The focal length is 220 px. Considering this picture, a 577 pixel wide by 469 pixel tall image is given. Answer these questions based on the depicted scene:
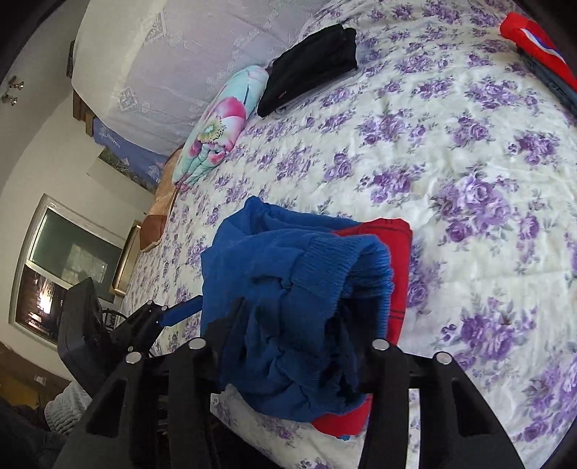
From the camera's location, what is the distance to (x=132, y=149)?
1190 millimetres

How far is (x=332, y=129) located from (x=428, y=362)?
305mm

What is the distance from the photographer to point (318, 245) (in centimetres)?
12.1

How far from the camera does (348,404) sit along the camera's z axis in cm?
10.1

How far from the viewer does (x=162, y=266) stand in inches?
23.81

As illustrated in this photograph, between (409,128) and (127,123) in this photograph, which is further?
(127,123)

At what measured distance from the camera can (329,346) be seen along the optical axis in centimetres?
10.6

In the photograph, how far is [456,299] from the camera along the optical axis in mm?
111

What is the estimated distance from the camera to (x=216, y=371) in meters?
0.068

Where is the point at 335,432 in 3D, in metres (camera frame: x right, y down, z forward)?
(0.031, 0.126, 0.108)

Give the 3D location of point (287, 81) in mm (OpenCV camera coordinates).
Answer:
(-4, -343, 373)

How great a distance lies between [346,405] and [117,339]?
0.709 ft

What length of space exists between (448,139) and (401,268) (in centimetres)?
14.2

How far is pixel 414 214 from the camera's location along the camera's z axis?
0.159 metres

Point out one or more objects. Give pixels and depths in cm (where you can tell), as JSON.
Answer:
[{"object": "bunched blue cloth", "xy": [299, 289], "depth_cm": 11.5}, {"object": "red garment", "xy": [393, 253]}]

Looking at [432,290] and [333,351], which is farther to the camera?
[432,290]

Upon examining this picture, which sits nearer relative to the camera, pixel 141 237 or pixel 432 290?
pixel 432 290

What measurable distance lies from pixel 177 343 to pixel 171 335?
0.123 feet
